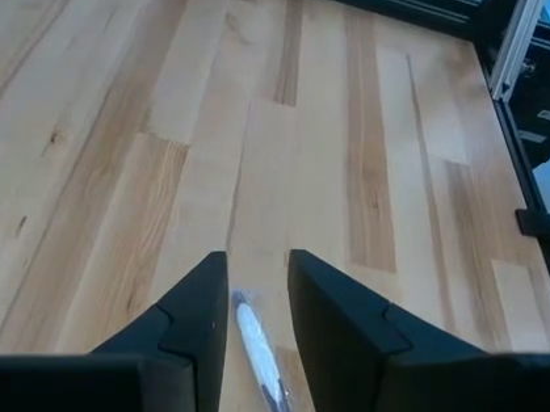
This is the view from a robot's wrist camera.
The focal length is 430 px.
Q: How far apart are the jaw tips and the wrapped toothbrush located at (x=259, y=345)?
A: It's 17.2 cm.
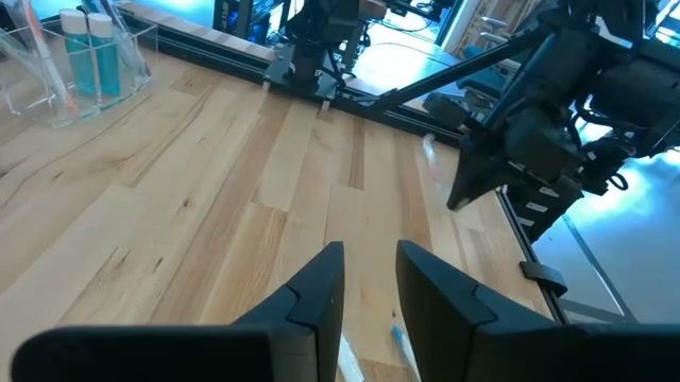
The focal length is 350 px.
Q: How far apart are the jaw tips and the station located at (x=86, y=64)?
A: It's 44.2 cm.
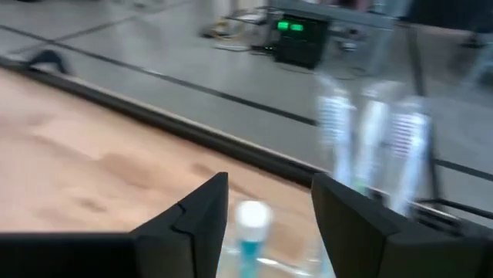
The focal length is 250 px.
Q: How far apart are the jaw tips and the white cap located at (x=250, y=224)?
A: It's 7.7 cm.
